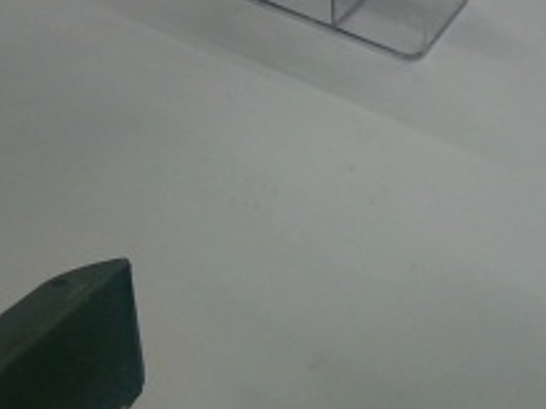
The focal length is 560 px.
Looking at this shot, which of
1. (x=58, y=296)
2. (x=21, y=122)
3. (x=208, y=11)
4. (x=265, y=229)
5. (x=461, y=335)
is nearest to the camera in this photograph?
(x=58, y=296)

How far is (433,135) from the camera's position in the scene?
21.8 cm

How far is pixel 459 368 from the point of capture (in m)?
0.161

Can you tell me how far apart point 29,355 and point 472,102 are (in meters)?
0.202

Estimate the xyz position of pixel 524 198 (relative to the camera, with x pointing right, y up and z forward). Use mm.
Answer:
(92, 3, 195)

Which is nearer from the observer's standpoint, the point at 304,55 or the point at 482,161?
the point at 482,161

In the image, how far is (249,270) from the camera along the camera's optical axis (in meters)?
0.191

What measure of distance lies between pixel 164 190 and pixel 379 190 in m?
0.079

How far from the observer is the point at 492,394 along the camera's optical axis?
155 mm

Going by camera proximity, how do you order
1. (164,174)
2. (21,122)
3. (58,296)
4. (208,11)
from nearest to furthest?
(58,296)
(164,174)
(21,122)
(208,11)

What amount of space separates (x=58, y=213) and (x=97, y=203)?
0.014 m

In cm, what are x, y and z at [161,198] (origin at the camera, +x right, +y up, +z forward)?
(-3.9, 0.2, 21.4)

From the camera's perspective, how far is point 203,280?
19.1 cm

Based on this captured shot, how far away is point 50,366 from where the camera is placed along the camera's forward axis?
7.1 cm

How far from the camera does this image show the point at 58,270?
0.656ft

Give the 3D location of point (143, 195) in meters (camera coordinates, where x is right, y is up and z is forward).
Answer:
(-0.046, 0.003, 0.216)

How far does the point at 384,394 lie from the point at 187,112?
13.9 centimetres

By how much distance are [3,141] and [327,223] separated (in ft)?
0.439

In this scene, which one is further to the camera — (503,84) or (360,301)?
(503,84)

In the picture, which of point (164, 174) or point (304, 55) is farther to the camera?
point (304, 55)

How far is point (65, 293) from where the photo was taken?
80 millimetres

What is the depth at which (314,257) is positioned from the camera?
19.1 cm

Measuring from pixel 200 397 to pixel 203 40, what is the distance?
0.164 m
